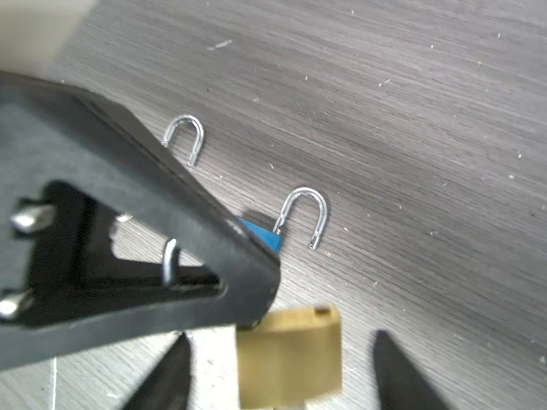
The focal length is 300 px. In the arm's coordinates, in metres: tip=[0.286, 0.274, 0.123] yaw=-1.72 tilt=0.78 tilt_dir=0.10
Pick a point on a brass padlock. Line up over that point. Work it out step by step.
Brass padlock: at (290, 349)
Going straight down, the gripper lands at: (280, 347)
Gap right in the image: about 0.003 m
Gap up in the image: about -0.001 m
Image right, in the arm's axes = (cos(yaw), sin(yaw)) = (cos(-1.72), sin(-1.72)) = (-0.149, -0.989)
Image up, in the arm's axes = (-sin(yaw), cos(yaw)) = (0.989, -0.149)
Move = gap right * image right + gap up * image up = 0.003 * (-0.149, -0.989) + (-0.001) * (0.989, -0.149) = (-0.001, -0.003) m
Goal = tip + move = (0.286, 0.274) + (-0.001, -0.003) = (0.285, 0.271) m
Distance to move = sqrt((-0.001)^2 + (-0.003)^2) = 0.003 m
Already lined up (within 0.02 m)? 0.003 < 0.02, so yes
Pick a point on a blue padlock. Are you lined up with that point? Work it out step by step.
Blue padlock: at (305, 190)
Going straight down, the gripper lands at: (280, 347)
Gap right in the image: about -0.008 m (as if seen from straight overhead; perspective puts the point's pixel right of the landing spot)
Gap up in the image: about 0.071 m
Image right, in the arm's axes = (cos(yaw), sin(yaw)) = (cos(-1.72), sin(-1.72)) = (-0.149, -0.989)
Image up, in the arm's axes = (-sin(yaw), cos(yaw)) = (0.989, -0.149)
Move = gap right * image right + gap up * image up = -0.008 * (-0.149, -0.989) + 0.071 * (0.989, -0.149) = (0.071, -0.003) m
Goal = tip + move = (0.286, 0.274) + (0.071, -0.003) = (0.357, 0.271) m
Distance to move = sqrt(0.071^2 + (-0.003)^2) = 0.071 m
Lined up (within 0.02 m)? 0.071 >= 0.02, so no
